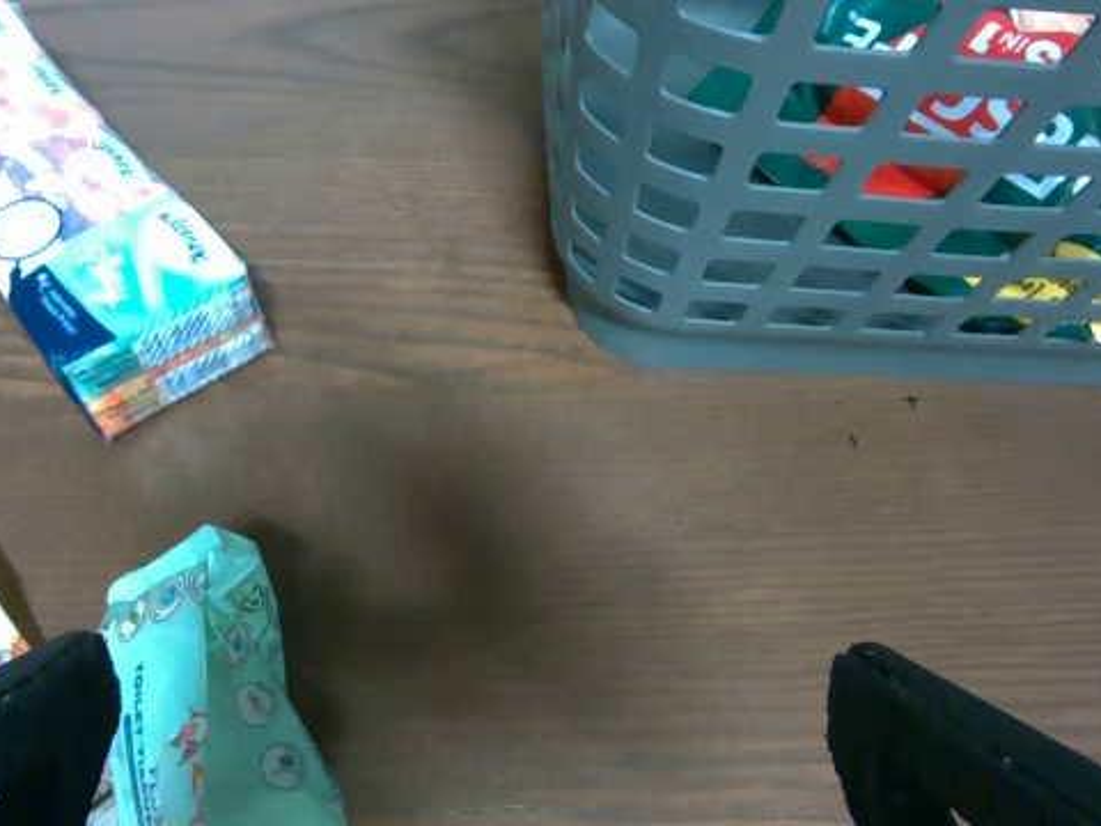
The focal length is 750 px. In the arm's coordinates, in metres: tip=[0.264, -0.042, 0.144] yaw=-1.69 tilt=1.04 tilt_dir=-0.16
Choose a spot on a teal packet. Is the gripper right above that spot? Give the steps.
Teal packet: at (216, 758)
Where the gripper would land: (432, 809)
Error right in the image ≈ -0.056 m
Error up in the image ≈ 0.005 m
Image right, in the arm's axes = (cos(yaw), sin(yaw)) = (cos(-1.69), sin(-1.69)) = (-0.119, -0.993)
Image up, in the arm's axes = (-sin(yaw), cos(yaw)) = (0.993, -0.119)
Move = error right × image right + error up × image up = -0.056 × (-0.119, -0.993) + 0.005 × (0.993, -0.119) = (0.012, 0.055) m
Goal = tip + move = (0.264, -0.042) + (0.012, 0.055) = (0.276, 0.013) m
Distance to move = √(0.012² + 0.055²) = 0.056 m
Lined up (within 0.02 m)? 0.056 ≥ 0.02, so no
